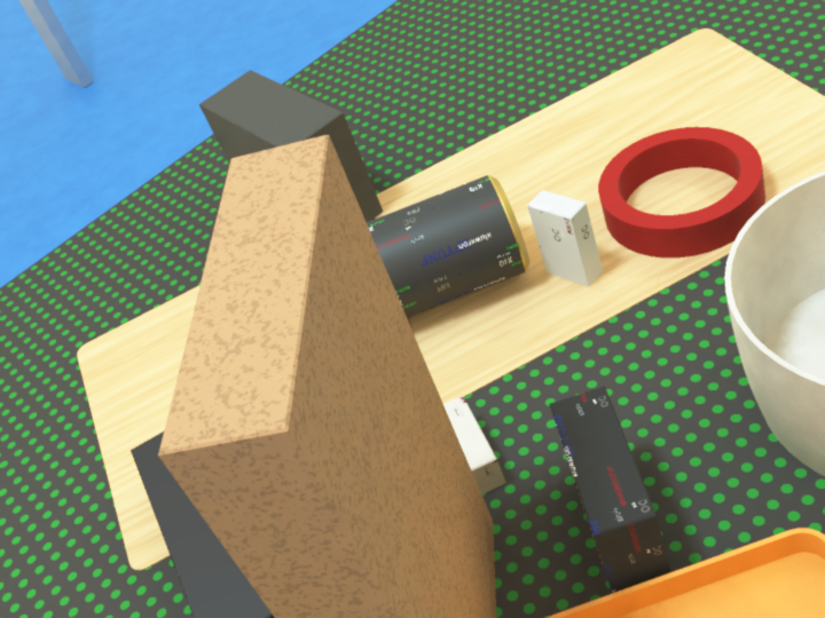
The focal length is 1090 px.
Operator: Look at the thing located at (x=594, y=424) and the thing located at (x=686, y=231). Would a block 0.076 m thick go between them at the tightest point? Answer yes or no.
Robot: yes
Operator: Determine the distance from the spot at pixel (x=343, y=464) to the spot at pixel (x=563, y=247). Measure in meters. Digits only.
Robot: 0.349
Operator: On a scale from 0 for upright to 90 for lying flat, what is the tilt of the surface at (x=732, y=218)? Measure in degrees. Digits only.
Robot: 1
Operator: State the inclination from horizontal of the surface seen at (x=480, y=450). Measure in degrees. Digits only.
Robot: 0
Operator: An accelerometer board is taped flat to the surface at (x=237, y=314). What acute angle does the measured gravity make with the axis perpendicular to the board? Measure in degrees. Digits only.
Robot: 0
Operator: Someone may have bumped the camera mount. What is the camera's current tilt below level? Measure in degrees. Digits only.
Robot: 40
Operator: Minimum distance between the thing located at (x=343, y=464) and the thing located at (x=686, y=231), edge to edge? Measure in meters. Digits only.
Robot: 0.208
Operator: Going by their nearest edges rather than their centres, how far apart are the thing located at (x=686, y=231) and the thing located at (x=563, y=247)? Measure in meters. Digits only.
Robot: 0.024
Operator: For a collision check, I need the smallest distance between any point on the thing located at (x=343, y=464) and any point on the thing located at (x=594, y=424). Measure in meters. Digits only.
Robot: 0.047
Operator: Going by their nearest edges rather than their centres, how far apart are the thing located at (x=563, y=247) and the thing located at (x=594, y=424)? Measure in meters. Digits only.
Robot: 0.133
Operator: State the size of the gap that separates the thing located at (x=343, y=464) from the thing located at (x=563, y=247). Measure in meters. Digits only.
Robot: 0.175
